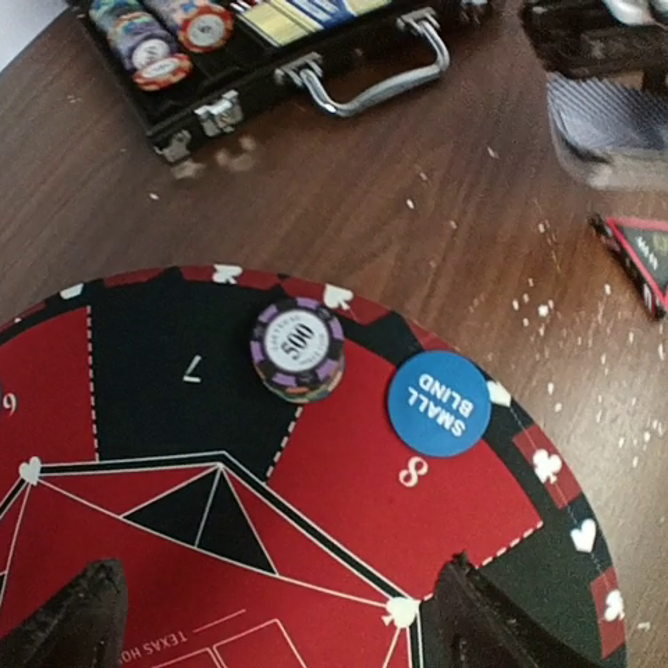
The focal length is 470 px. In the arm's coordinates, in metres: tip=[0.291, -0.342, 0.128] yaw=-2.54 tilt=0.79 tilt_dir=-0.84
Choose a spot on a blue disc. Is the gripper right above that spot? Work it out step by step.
Blue disc: pixel (439, 397)
Where the gripper would land: (317, 548)
Gap right in the picture ≈ 0.058 m
Gap up in the picture ≈ 0.066 m
Picture right, in the arm's axes = (cos(yaw), sin(yaw)) = (cos(-2.54), sin(-2.54)) = (-0.824, -0.566)
Picture up, in the arm's axes = (-sin(yaw), cos(yaw)) = (0.566, -0.824)
Move = gap right · picture right + gap up · picture up = 0.058 · (-0.824, -0.566) + 0.066 · (0.566, -0.824) = (-0.010, -0.087) m
New position = tip + move = (0.291, -0.342) + (-0.010, -0.087) = (0.281, -0.429) m
Length of the move = √((-0.010)² + (-0.087)²) = 0.088 m
Lined up (within 0.02 m)? 0.088 ≥ 0.02, so no
